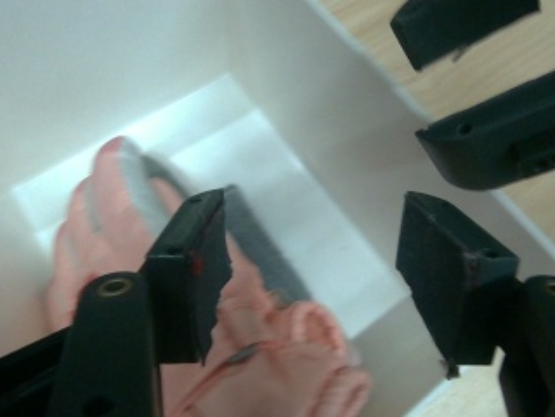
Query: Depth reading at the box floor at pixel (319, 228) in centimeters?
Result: 29.4 centimetres.
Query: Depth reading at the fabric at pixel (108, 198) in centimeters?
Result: 18.8 centimetres.
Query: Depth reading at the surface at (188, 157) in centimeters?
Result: 31.0 centimetres.
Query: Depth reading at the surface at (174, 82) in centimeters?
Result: 31.3 centimetres.
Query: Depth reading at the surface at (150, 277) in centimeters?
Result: 7.4 centimetres.
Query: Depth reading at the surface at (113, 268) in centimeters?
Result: 18.1 centimetres.
